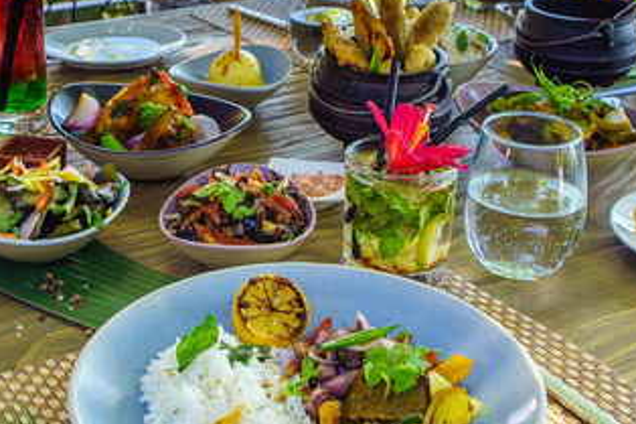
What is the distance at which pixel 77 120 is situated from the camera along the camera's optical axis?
1.29 m

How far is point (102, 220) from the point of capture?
108 centimetres

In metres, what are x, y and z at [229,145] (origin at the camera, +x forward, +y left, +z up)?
(1.43, 0.13, 0.10)

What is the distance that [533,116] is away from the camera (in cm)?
102

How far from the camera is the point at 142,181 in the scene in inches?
50.6

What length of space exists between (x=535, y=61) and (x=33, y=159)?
0.79m

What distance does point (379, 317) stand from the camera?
2.94 feet

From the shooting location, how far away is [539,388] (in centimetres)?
76

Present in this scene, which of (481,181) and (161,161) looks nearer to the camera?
(481,181)

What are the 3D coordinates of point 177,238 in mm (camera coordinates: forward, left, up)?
(1047, 154, -28)

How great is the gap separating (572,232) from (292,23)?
800 millimetres

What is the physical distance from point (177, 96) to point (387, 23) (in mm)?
299

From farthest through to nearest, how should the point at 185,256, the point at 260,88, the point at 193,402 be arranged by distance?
the point at 260,88 → the point at 185,256 → the point at 193,402

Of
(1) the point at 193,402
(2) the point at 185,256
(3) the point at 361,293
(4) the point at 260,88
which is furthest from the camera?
(4) the point at 260,88

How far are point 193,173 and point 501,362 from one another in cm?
64

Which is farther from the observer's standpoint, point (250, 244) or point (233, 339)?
point (250, 244)

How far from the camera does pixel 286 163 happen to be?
51.2 inches

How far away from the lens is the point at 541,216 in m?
1.02

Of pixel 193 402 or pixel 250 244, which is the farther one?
pixel 250 244

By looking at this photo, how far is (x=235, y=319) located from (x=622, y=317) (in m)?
0.42

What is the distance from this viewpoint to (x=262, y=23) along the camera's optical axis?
6.61 feet

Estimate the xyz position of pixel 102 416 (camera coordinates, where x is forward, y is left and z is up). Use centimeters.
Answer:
(74, 17, -16)

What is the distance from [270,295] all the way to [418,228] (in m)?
0.18
